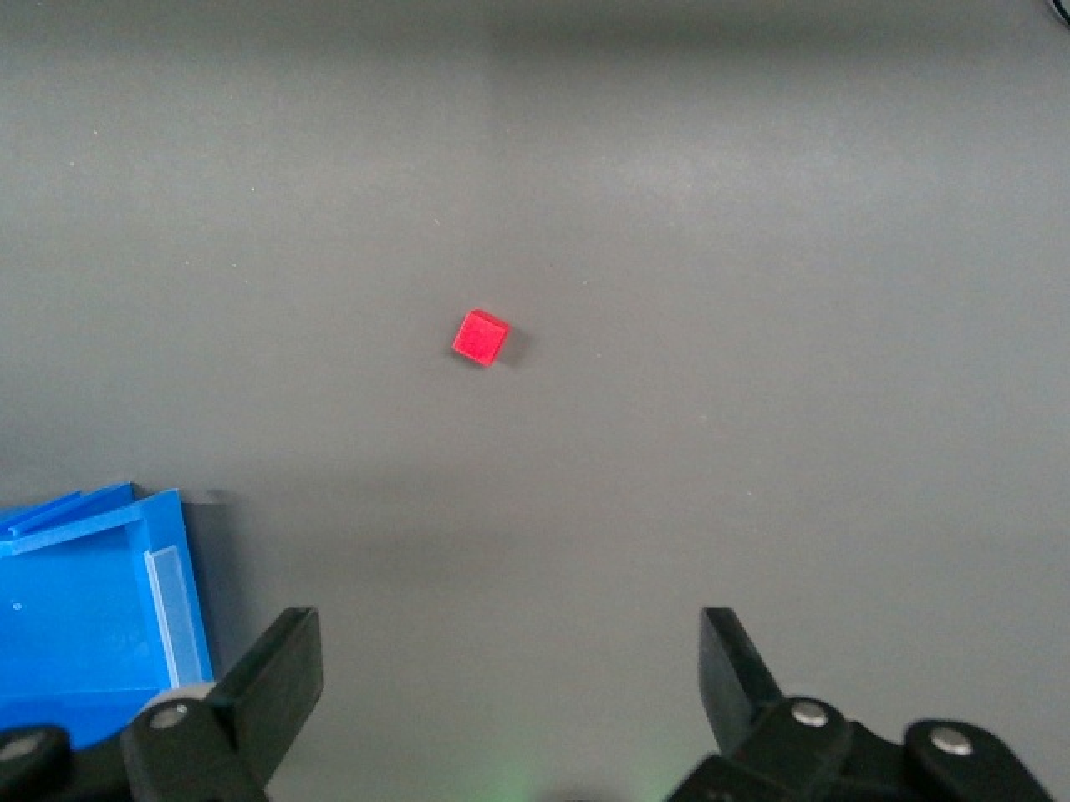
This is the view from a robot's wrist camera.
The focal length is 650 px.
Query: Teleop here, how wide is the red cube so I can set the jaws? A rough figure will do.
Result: 4 centimeters
